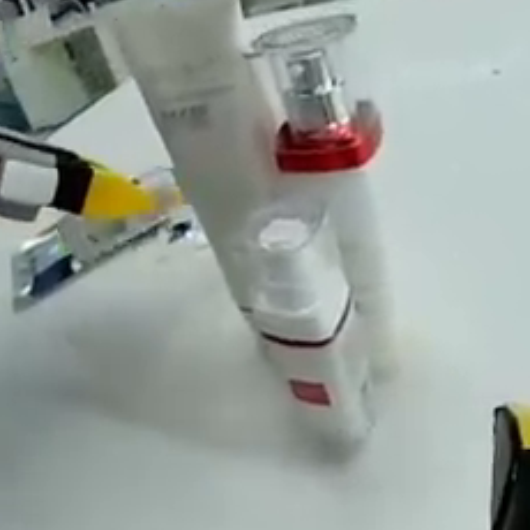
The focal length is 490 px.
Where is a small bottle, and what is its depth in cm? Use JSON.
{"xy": [305, 321], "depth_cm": 15.2}
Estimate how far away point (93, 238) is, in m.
0.41
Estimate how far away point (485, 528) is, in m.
0.14
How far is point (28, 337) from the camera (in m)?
0.35
